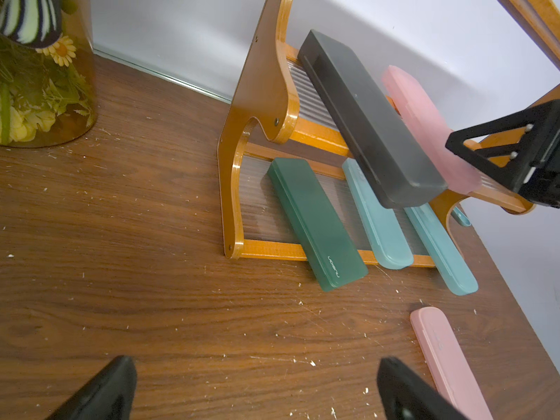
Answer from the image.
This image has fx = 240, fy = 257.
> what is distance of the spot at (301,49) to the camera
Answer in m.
0.267 m.
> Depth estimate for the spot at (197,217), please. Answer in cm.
29.7 cm.
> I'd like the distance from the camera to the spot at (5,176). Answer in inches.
8.6 in.
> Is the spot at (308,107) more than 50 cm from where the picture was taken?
No.
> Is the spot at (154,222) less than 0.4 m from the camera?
Yes.
